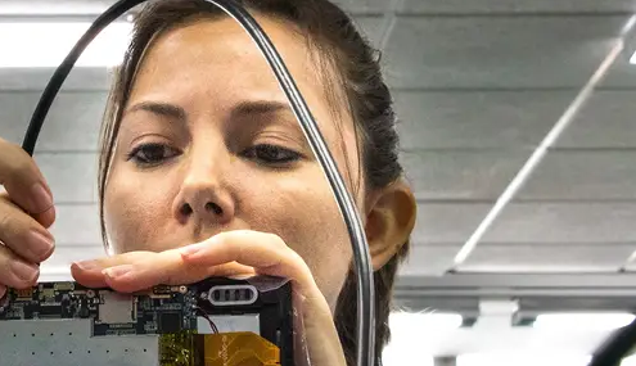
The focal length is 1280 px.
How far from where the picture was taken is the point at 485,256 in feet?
19.8

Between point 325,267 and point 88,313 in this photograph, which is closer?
point 88,313

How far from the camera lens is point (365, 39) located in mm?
1219

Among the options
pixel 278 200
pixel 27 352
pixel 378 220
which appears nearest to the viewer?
pixel 27 352

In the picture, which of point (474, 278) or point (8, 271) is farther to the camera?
point (474, 278)

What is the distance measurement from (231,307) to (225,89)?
318 mm

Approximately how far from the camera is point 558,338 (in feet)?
22.8

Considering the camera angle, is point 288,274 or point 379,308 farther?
point 379,308

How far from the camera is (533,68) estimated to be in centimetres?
398

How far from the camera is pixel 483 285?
441cm

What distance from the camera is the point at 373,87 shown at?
1112mm

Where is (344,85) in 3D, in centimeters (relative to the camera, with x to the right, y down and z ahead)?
(2, -8, 105)

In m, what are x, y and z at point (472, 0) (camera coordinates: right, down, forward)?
(0.41, -0.49, 3.57)

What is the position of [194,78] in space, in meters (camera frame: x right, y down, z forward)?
(-0.08, -0.07, 0.88)

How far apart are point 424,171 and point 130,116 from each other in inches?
157

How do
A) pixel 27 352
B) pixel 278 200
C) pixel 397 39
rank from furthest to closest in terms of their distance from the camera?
pixel 397 39 → pixel 278 200 → pixel 27 352

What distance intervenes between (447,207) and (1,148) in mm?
4746

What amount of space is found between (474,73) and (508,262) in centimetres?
226

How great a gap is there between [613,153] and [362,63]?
379 cm

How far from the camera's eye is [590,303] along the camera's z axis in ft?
14.7

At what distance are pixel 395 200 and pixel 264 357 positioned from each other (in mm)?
491

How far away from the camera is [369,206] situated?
1020 mm

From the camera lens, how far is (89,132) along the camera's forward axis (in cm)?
434
